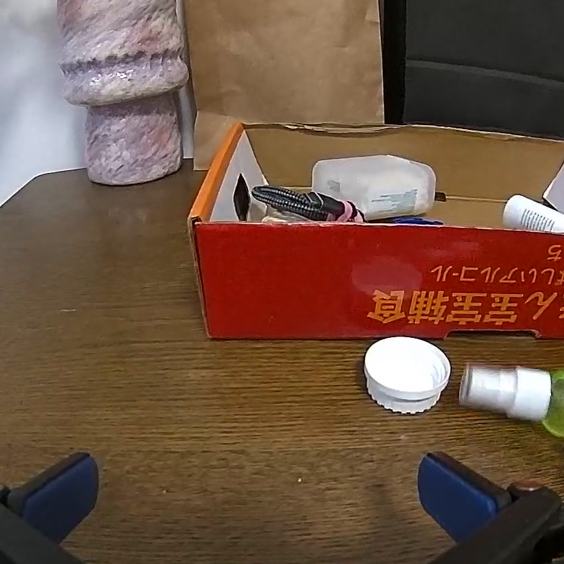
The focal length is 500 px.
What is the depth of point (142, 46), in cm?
42.4
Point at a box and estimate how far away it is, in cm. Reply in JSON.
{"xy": [396, 287], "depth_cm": 25.0}
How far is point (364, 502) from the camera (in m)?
0.19
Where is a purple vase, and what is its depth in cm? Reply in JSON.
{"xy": [121, 72], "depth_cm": 43.1}
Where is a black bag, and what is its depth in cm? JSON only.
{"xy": [504, 19], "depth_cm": 38.9}
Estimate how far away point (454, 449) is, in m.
0.21
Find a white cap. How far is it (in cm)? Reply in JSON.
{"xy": [407, 373], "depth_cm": 22.7}
